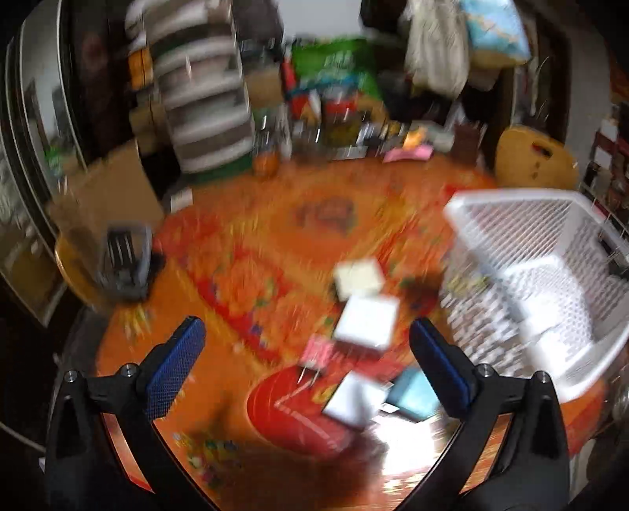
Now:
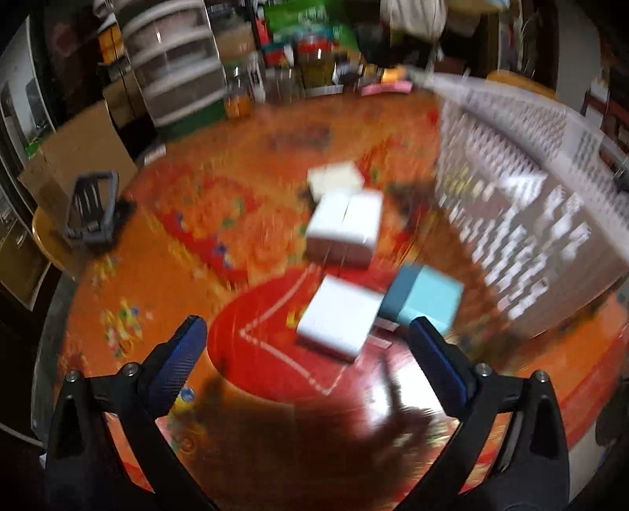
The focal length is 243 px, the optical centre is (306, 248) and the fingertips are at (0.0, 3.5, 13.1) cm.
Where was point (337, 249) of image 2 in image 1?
[358, 349]
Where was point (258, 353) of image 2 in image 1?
[289, 419]
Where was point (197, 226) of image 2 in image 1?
[232, 300]
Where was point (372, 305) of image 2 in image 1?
[380, 397]
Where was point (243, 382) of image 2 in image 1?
[275, 440]
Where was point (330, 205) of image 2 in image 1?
[355, 311]
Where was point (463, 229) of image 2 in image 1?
[461, 329]
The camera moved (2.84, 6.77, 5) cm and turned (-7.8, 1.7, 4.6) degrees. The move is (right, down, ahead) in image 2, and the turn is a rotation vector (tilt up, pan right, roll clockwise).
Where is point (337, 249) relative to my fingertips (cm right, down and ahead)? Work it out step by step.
In image 1: (358, 349)
Lens distortion: too large to triangulate
Depth by eye ≈ 20.5 cm
Right of the camera = (x − centre x) × depth ÷ focal length = (337 − 306) × 20.5 ÷ 243 = 2.6 cm
Down from the camera = (y − centre y) × depth ÷ focal length = (249 − 248) × 20.5 ÷ 243 = 0.1 cm
From the fingertips = (right, down, depth) − fingertips = (2.6, 0.1, 20.5) − (0.0, 3.5, 13.1) = (2.6, -3.4, 7.4) cm
Between the fingers? no
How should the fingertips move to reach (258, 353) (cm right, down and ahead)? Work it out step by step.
In image 1: (289, 419)
Lens distortion: too large to triangulate
Depth by eye ≈ 18.0 cm
Right of the camera ≈ -3.9 cm
Down from the camera ≈ 8.4 cm
From the fingertips = (right, down, depth) − fingertips = (-3.9, 8.4, 18.0) − (0.0, 3.5, 13.1) = (-3.9, 4.9, 4.9) cm
Between the fingers? no
